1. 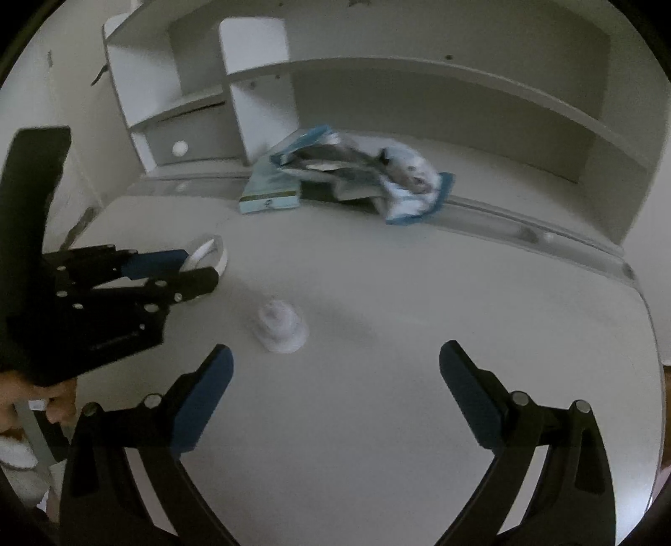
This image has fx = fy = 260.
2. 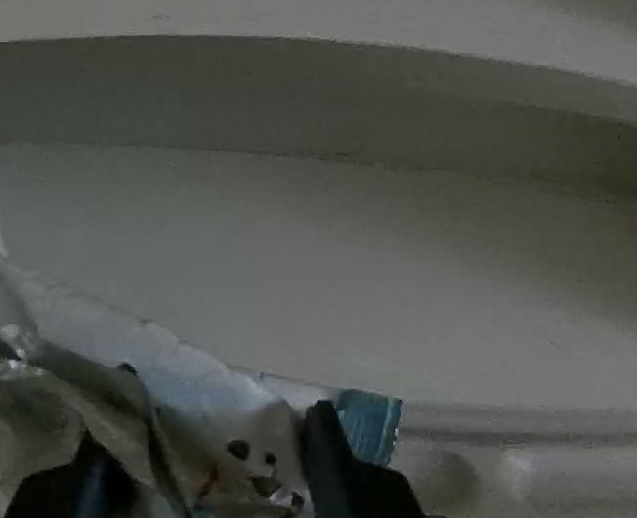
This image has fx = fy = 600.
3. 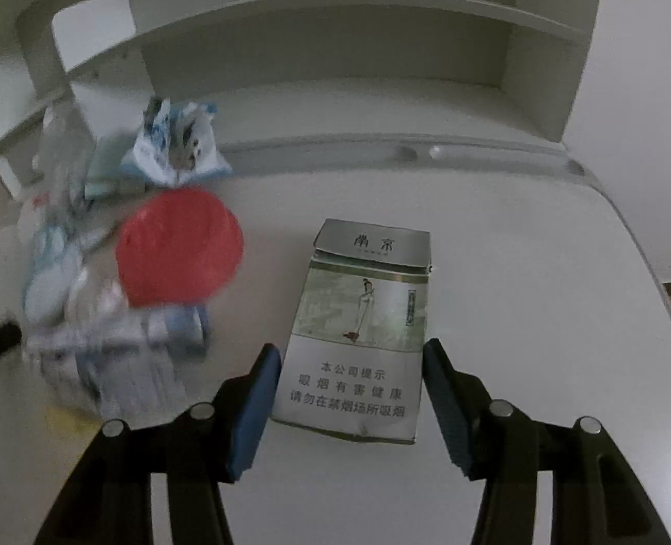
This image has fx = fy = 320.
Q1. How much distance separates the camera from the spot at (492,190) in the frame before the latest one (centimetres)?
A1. 32.7 cm

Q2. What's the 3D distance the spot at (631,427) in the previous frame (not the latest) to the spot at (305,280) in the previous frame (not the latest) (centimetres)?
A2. 15.7 cm

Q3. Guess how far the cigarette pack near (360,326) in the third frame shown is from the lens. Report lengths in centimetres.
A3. 12.7 cm

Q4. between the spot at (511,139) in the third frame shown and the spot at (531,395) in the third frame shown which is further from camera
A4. The spot at (511,139) in the third frame shown

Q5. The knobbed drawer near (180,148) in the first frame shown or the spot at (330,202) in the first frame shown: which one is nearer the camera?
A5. The spot at (330,202) in the first frame shown

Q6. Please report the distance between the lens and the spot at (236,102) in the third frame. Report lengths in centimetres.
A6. 32.2 cm

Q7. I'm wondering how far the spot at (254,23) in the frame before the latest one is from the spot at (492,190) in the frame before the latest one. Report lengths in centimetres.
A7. 20.2 cm

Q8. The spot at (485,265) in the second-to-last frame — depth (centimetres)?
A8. 28.3 cm

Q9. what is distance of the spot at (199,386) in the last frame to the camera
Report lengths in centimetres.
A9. 13.2 cm

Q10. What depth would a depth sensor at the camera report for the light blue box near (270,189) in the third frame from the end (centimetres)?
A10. 22.6 cm

